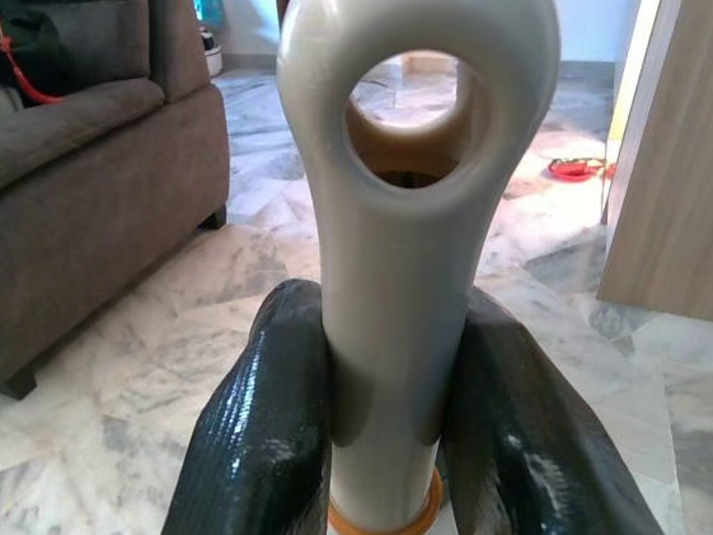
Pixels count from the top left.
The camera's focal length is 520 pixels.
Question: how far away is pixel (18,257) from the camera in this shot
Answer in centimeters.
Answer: Depth: 98.7 centimeters.

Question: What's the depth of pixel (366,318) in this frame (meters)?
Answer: About 0.068 meters from the camera.

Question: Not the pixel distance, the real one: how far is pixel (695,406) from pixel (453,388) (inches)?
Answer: About 47.2 inches.

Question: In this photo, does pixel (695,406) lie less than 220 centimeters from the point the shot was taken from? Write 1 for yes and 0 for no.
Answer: 1

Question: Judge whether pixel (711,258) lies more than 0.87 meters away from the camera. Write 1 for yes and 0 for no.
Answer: 1

